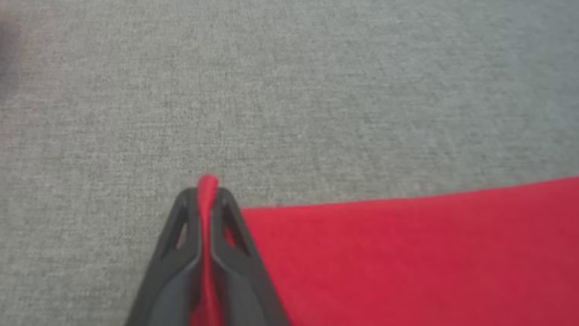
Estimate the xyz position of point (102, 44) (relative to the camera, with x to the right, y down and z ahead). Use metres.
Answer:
(-0.079, -0.051, 0.149)

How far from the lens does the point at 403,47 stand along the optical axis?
0.175m

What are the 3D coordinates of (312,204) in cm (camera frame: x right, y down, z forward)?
(0.6, 1.3, 11.6)

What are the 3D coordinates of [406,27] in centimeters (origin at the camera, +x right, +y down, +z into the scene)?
(5.2, -6.2, 18.7)

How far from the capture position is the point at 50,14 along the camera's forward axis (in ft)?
0.523

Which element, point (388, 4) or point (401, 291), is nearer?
point (401, 291)

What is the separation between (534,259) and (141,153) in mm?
118

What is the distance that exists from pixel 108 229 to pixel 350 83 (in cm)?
10.5

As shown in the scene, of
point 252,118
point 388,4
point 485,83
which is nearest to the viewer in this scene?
point 252,118

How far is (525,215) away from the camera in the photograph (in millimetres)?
124

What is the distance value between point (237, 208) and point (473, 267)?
65 mm

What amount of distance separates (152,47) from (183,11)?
3.2 cm

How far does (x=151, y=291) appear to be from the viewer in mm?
68

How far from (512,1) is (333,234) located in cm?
18.3

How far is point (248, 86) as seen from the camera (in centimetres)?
14.5

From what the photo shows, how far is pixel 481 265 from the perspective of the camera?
0.111 meters

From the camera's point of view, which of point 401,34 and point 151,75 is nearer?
point 151,75

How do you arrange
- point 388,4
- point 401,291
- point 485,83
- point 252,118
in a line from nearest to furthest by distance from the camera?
point 401,291, point 252,118, point 485,83, point 388,4

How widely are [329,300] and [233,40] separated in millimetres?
114

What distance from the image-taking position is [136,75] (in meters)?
0.140

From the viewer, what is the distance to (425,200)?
123 millimetres

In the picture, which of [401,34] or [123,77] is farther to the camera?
[401,34]

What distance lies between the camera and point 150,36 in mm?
157
